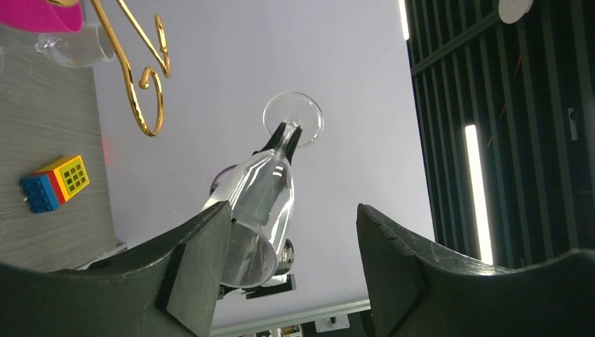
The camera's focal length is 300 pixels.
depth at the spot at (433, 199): 277.0 cm
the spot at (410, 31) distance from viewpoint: 279.3 cm
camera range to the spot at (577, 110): 156.5 cm
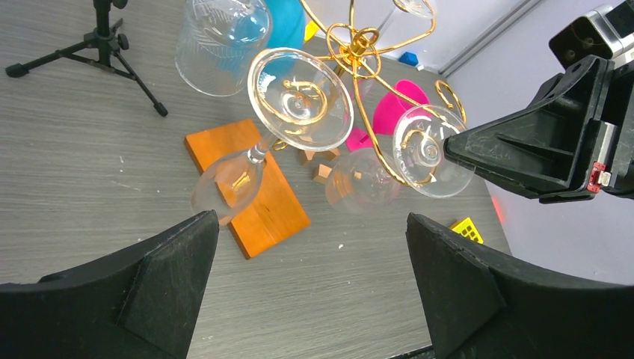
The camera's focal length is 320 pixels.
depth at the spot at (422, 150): 23.0 cm
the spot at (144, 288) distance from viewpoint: 8.6 cm
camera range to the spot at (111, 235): 41.0 cm
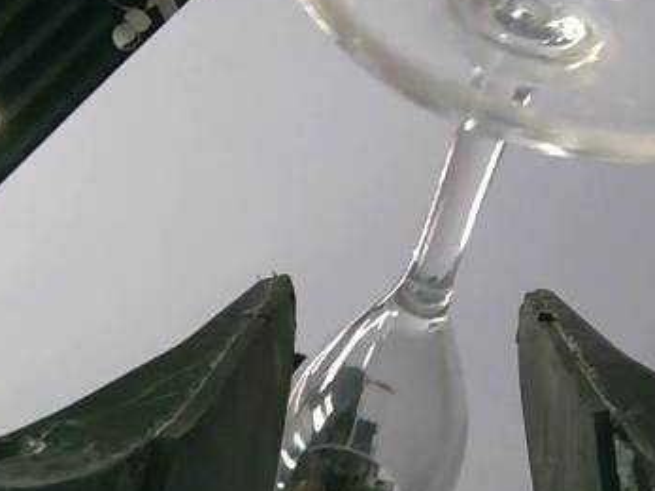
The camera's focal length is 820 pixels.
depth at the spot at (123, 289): 76.3 cm
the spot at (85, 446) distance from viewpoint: 8.2 cm
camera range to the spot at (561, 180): 76.0 cm
